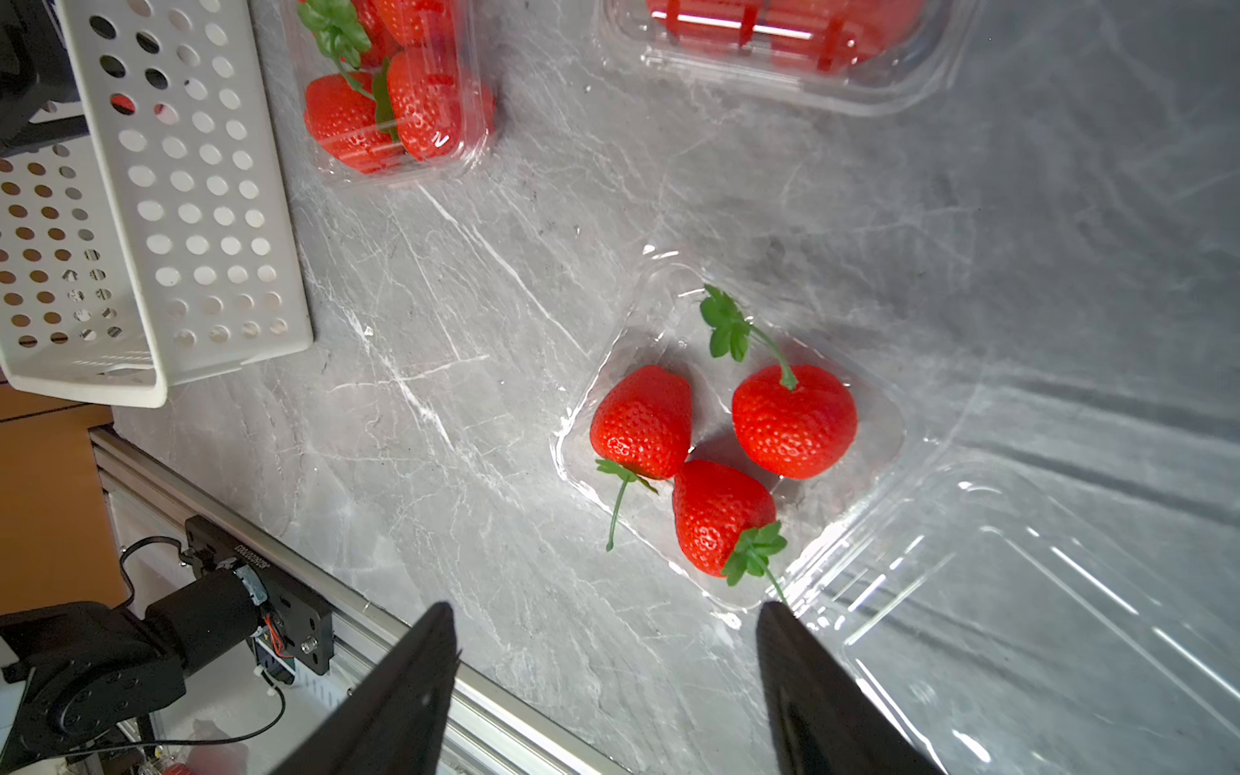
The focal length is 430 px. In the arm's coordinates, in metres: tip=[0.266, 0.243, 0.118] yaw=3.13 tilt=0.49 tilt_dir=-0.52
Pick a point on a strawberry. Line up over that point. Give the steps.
Strawberry: pixel (643, 418)
Going straight down, the gripper lands at: (702, 470)
Error right in the picture: about -0.022 m
Error up in the picture: about 0.019 m
Picture right, in the arm's axes = (cos(yaw), sin(yaw)) = (cos(3.13), sin(3.13)) = (-1.000, 0.012)
Picture up, in the arm's axes = (-sin(yaw), cos(yaw)) = (-0.012, -1.000)
Move = error right * picture right + error up * picture up = -0.022 * (-1.000, 0.012) + 0.019 * (-0.012, -1.000) = (0.022, -0.019) m
New position = tip + move = (0.266, 0.243) + (0.022, -0.019) = (0.288, 0.224) m
Length of the move = sqrt(0.022^2 + (-0.019)^2) = 0.029 m
Lined up already (within 0.02 m)? 0.029 >= 0.02, so no
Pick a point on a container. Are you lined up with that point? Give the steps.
Container: pixel (859, 57)
Going straight down, the gripper lands at: (702, 470)
Error right in the picture: about 0.038 m
Error up in the picture: about 0.122 m
Picture right, in the arm's axes = (cos(yaw), sin(yaw)) = (cos(3.13), sin(3.13)) = (-1.000, 0.012)
Picture up, in the arm's axes = (-sin(yaw), cos(yaw)) = (-0.012, -1.000)
Move = error right * picture right + error up * picture up = 0.038 * (-1.000, 0.012) + 0.122 * (-0.012, -1.000) = (-0.039, -0.122) m
New position = tip + move = (0.266, 0.243) + (-0.039, -0.122) = (0.227, 0.121) m
Length of the move = sqrt((-0.039)^2 + (-0.122)^2) = 0.128 m
Lined up (within 0.02 m)? 0.128 >= 0.02, so no
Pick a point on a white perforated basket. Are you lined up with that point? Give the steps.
White perforated basket: pixel (152, 292)
Going straight down, the gripper lands at: (702, 470)
Error right in the picture: about -0.259 m
Error up in the picture: about 0.059 m
Picture right, in the arm's axes = (cos(yaw), sin(yaw)) = (cos(3.13), sin(3.13)) = (-1.000, 0.012)
Picture up, in the arm's axes = (-sin(yaw), cos(yaw)) = (-0.012, -1.000)
Move = error right * picture right + error up * picture up = -0.259 * (-1.000, 0.012) + 0.059 * (-0.012, -1.000) = (0.258, -0.062) m
New position = tip + move = (0.266, 0.243) + (0.258, -0.062) = (0.524, 0.181) m
Length of the move = sqrt(0.258^2 + (-0.062)^2) = 0.265 m
Lined up (within 0.02 m)? 0.265 >= 0.02, so no
